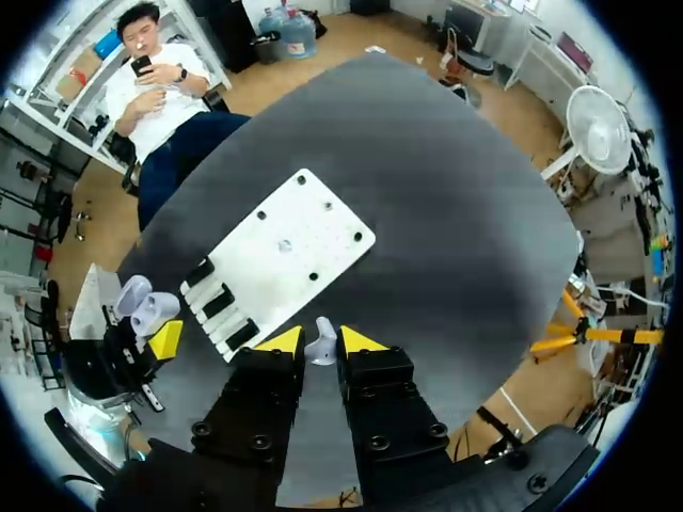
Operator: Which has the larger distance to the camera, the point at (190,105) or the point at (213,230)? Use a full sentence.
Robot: From the camera's viewpoint, the farther of the point at (190,105) and the point at (213,230) is the point at (190,105).
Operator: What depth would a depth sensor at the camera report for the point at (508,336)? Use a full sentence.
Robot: Along the camera's viewing axis, the point at (508,336) is 25.8cm out.
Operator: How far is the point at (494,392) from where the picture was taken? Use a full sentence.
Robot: In camera coordinates, the point at (494,392) has a depth of 24.3cm.
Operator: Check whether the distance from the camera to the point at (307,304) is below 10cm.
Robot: nope
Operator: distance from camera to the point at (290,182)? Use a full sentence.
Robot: The distance between the camera and the point at (290,182) comes out to 33.5cm.
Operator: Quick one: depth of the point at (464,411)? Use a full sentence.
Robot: From the viewpoint of this photo, the point at (464,411) is 24.5cm away.
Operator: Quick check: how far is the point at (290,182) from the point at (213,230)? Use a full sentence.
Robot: The distance of the point at (290,182) from the point at (213,230) is about 15.2cm.
